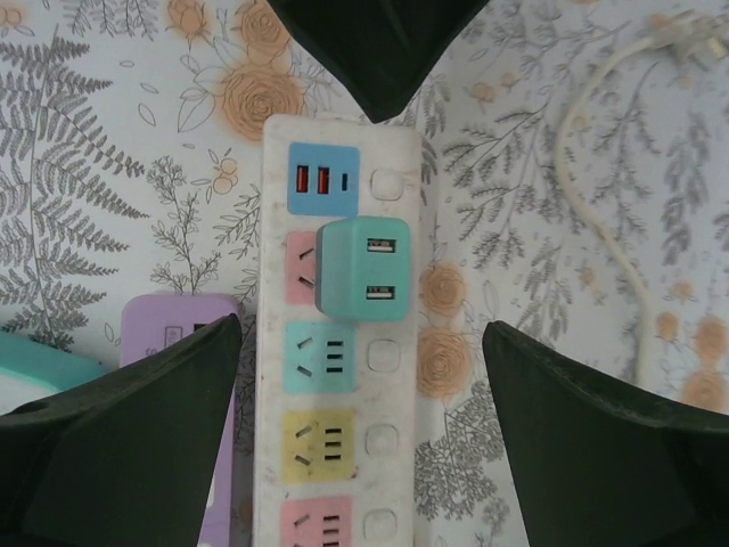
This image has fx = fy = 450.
Question: Pushing the purple power strip located at <155, 319> away from the teal plug located at <362, 251>: left or right, camera view?
Answer: left

Question: Which direction, left or right, must x grow across the image so that the purple power strip located at <155, 319> gets a larger x than the teal plug located at <362, 251>?
Answer: left

